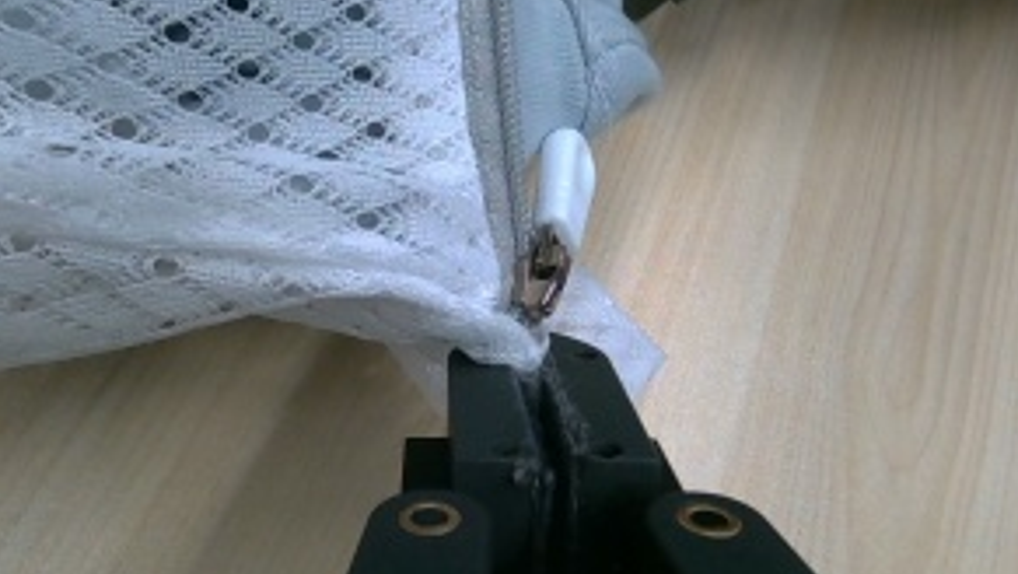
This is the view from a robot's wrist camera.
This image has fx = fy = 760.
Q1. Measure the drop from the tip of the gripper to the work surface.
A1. Approximately 2.2 cm.

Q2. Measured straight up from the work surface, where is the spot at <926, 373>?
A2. Approximately 0.0 cm.

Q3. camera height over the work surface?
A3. Approximately 12.5 cm.

